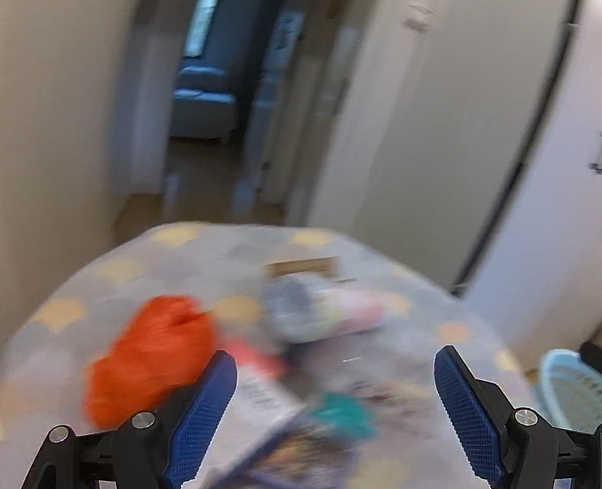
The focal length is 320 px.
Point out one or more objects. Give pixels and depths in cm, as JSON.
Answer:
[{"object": "crumpled orange plastic bag", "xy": [147, 359], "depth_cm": 20.2}, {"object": "teal scrap", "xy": [341, 414], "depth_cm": 21.1}]

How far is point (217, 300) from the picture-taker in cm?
33.9

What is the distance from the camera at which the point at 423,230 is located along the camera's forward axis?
869 millimetres

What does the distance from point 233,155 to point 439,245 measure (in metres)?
2.980

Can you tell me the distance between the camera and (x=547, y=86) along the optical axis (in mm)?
471

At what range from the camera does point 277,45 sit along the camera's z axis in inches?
97.40

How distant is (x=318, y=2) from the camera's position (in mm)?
1837

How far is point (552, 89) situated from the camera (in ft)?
1.519

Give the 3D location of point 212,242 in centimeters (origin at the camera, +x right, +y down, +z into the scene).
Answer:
(-11.9, -0.4, 42.2)

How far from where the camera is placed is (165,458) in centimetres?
6.1

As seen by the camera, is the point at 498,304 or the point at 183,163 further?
the point at 183,163

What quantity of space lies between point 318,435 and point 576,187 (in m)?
0.896

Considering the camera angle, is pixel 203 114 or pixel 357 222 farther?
pixel 203 114

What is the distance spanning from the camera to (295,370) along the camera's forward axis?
278 mm

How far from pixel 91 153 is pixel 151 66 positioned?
135.4 centimetres

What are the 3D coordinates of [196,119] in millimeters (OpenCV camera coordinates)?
(-1227, -1444, 3395)

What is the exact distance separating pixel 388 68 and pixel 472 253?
0.684 meters

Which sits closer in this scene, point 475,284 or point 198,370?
point 198,370
